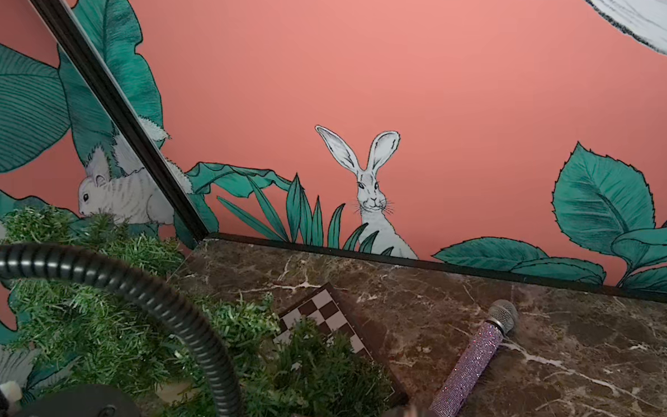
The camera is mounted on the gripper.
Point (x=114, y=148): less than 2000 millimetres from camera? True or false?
True
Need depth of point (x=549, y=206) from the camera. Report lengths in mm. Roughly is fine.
Roughly 602 millimetres from the viewpoint.
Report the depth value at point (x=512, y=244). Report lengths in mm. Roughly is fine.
The camera is 687 millimetres from point (x=512, y=244).
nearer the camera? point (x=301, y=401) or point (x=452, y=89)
Looks like point (x=301, y=401).
